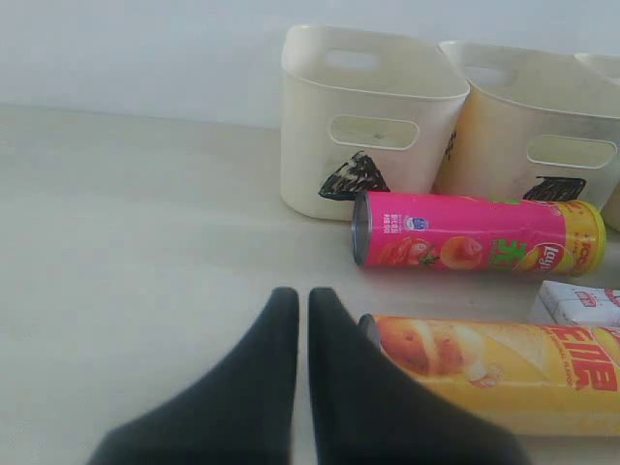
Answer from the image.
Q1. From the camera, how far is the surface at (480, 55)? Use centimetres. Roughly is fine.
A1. 61 cm

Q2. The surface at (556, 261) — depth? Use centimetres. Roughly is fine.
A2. 42 cm

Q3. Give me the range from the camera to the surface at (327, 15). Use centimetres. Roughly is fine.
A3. 60 cm

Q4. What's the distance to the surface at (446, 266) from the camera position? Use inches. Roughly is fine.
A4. 16 in

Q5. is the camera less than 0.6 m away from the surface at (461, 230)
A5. yes

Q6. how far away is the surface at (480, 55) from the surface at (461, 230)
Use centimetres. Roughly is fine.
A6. 31 cm

